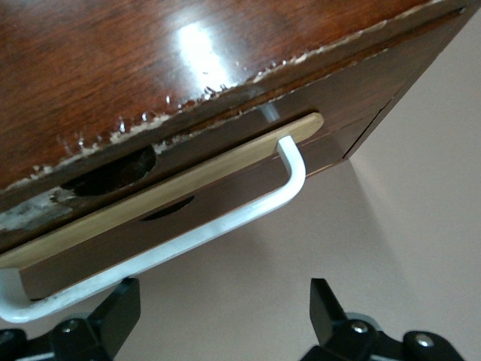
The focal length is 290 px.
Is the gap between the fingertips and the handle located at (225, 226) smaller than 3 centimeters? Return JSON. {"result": false}
